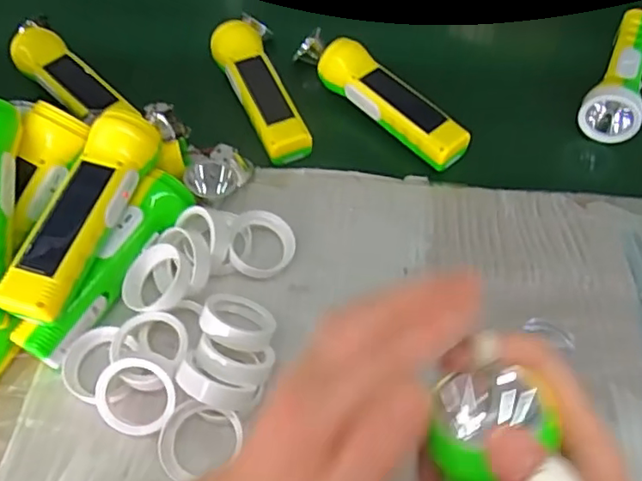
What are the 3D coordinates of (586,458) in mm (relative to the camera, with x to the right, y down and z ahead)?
(106, 87, 225)

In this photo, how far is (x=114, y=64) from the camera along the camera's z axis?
2.650ft

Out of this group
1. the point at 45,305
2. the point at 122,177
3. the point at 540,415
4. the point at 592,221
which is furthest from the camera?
the point at 592,221

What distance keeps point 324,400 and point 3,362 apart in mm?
289

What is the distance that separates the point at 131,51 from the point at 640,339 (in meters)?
0.72

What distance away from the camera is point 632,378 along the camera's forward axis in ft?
1.30

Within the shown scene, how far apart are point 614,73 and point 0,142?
1.589 feet

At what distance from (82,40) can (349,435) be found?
0.73 meters

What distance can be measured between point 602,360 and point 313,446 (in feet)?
0.89

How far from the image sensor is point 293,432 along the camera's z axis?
9.09 inches

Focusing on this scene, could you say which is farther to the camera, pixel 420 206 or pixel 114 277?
pixel 420 206

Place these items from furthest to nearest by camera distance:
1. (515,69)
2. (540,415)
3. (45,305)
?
(515,69) → (45,305) → (540,415)

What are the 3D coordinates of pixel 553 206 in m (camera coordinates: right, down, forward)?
(0.190, -0.028, 0.463)

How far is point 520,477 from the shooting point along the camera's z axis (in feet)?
0.66

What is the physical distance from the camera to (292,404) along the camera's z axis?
0.770 feet

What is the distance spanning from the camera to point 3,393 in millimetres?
411

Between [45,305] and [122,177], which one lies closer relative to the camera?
[45,305]

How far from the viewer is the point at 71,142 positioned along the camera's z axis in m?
0.42

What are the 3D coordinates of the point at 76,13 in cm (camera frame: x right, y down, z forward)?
(-31.7, -29.5, 75.0)

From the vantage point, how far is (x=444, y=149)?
47.9cm

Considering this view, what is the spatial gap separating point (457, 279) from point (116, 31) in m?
0.61

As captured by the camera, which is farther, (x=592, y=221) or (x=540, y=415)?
(x=592, y=221)

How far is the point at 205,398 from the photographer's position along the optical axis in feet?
1.21
